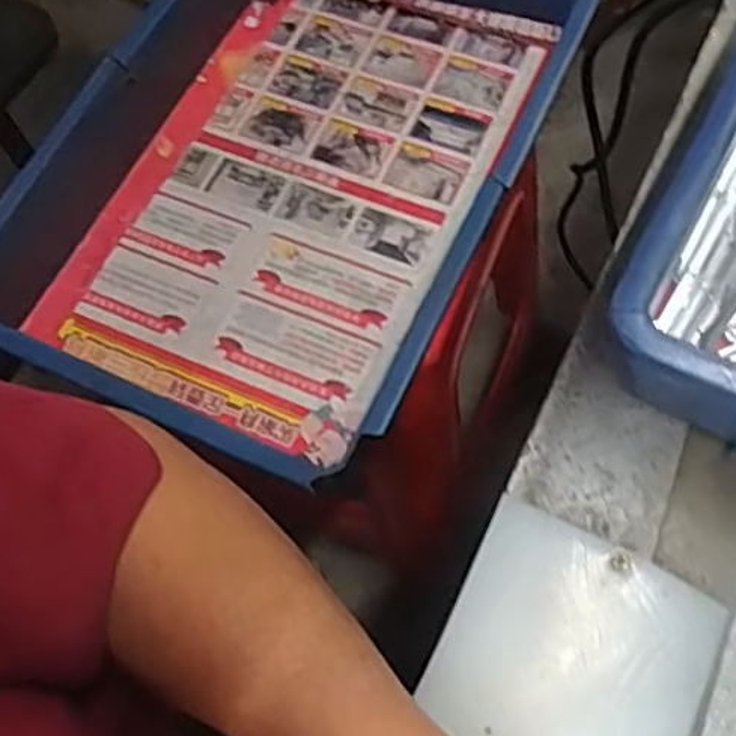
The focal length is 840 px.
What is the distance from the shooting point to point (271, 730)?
0.880 feet

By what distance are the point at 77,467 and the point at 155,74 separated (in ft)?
1.35

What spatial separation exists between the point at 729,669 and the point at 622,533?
6.0 centimetres

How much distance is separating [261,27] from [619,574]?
510 mm

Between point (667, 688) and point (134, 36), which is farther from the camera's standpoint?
point (134, 36)

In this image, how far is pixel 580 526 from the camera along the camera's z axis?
340mm

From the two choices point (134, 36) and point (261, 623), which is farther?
point (134, 36)

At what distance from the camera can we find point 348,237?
0.59m

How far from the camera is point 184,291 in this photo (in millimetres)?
577

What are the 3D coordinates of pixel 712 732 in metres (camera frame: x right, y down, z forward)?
(0.124, 0.130, 0.308)

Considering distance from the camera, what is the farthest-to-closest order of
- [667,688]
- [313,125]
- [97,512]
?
1. [313,125]
2. [667,688]
3. [97,512]

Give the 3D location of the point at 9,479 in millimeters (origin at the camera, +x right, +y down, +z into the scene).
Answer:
(-104, 32, 249)

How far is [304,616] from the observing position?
0.28 m

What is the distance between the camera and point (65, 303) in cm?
58.1

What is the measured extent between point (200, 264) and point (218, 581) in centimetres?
34.0

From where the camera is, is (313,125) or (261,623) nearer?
(261,623)

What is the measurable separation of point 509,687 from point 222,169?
0.43 m

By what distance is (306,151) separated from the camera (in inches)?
24.33

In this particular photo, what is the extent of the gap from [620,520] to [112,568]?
196mm

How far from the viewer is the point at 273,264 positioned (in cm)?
58.2

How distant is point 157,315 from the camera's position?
0.57m

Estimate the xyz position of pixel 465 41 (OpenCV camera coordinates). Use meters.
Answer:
(0.077, -0.257, 0.646)

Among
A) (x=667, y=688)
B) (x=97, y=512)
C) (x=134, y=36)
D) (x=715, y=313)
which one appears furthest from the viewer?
(x=134, y=36)
